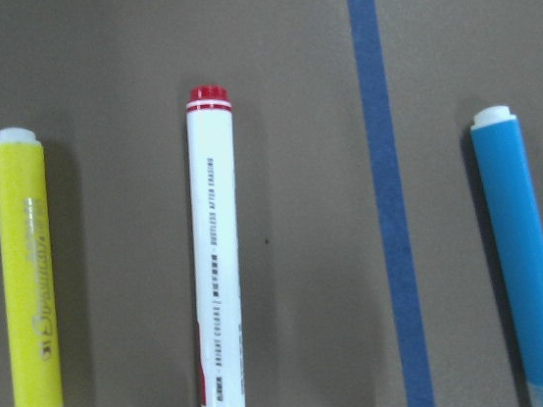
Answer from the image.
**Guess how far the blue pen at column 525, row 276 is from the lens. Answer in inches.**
6.1

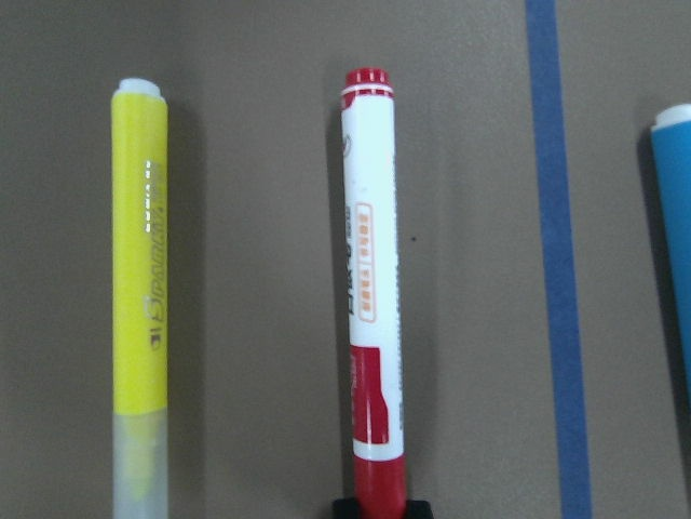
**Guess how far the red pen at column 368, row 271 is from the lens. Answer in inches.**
5.6

